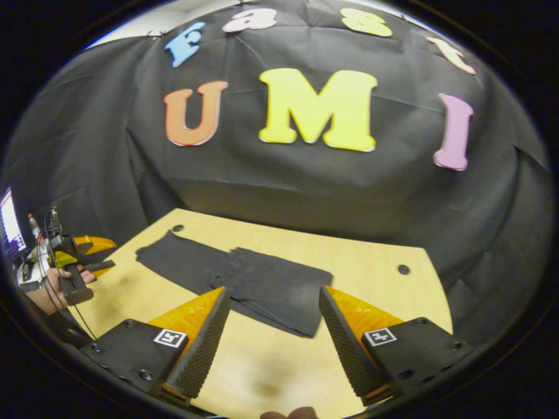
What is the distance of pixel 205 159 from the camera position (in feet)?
2.07

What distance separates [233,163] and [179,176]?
251 mm

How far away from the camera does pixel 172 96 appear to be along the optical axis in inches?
19.28

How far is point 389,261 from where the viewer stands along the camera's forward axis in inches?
24.00

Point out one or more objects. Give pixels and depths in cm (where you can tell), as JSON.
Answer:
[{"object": "yellow wooden table", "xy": [365, 262], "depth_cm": 60.6}, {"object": "screen", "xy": [9, 224]}, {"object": "black cloth wall", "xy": [307, 186]}]

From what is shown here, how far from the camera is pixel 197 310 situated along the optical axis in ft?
0.33

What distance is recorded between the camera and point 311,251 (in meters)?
0.66

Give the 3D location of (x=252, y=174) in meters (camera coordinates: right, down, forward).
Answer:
(-0.094, -0.140, 0.636)

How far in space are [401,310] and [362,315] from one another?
51.8 cm

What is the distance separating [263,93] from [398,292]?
864 millimetres

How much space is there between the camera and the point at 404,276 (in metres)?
0.53

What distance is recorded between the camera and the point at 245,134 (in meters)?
0.58

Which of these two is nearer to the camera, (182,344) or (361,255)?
(182,344)

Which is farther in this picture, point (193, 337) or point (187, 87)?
point (187, 87)

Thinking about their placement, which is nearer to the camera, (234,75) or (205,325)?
(205,325)

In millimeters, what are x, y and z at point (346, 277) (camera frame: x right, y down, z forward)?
(219, 249, 544)

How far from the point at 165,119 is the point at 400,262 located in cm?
112.3

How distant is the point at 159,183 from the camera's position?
72.4 cm
